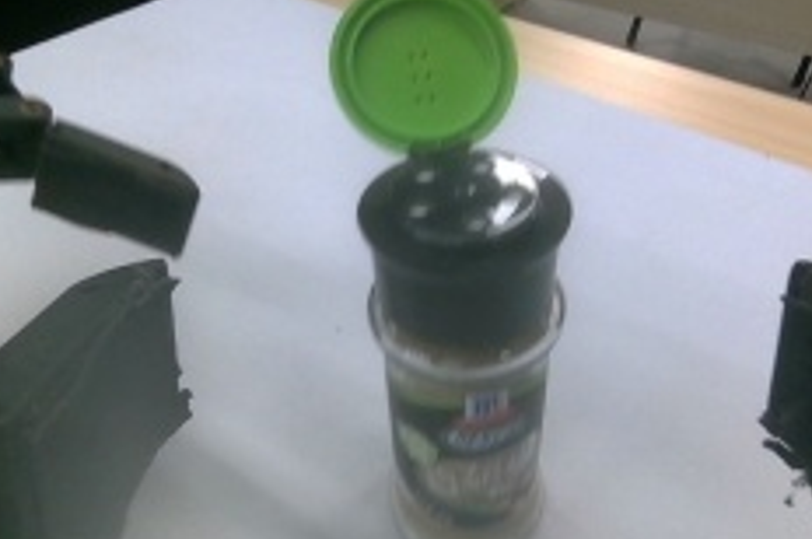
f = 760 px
(1) camera to the black lid distance pls
Use centimeters. Round it. Tell me briefly.
Solution: Roughly 14 centimetres from the viewpoint.
(2) In this image, is the black lid narrower than 1 centimetre? Reply YES or NO.
Solution: NO.
